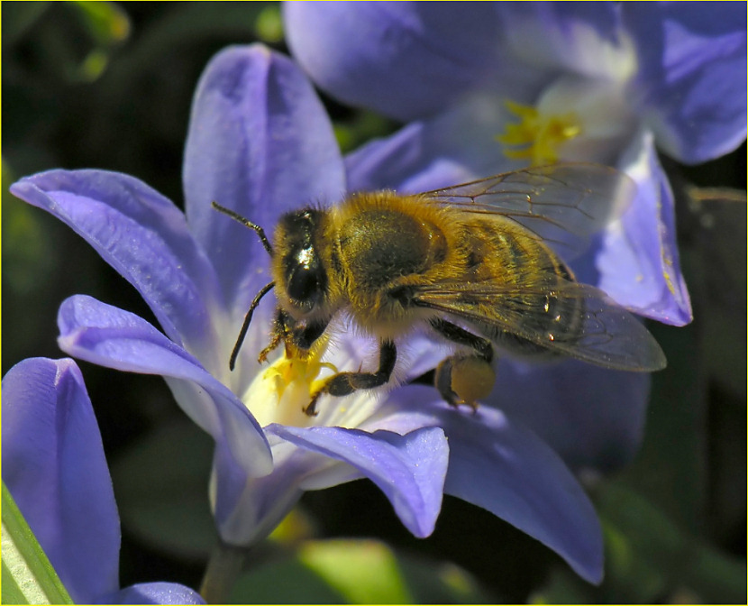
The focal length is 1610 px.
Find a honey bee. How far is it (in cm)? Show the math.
Location: (454, 275)
Opposite edges: (256, 297), (631, 315)
Size in the image = √((631 - 256)² + (315 - 297)²) = 375 px
Actual size ≈ 1.4 cm
Depth = focal length × actual size / size in the image = 1610 × 1.4 / 375 = 6.0 cm
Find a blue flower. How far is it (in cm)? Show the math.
Location: (255, 401)
Opposite edges: (102, 171), (584, 577)
Size in the image = √((584 - 102)² + (577 - 171)²) = 630 px
Actual size ≈ 2.4 cm
Depth = focal length × actual size / size in the image = 1610 × 2.4 / 630 = 6.1 cm
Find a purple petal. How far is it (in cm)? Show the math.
Location: (254, 158)
Opposite edges: (241, 312), (268, 50)
Size in the image = √((268 - 241)² + (312 - 50)²) = 263 px
Actual size ≈ 1.1 cm
Depth = focal length × actual size / size in the image = 1610 × 1.1 / 263 = 6.7 cm
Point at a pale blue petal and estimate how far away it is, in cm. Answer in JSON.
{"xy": [182, 378], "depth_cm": 5.2}
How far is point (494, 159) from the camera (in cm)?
7.3
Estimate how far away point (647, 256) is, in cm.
6.3
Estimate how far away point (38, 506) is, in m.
0.055
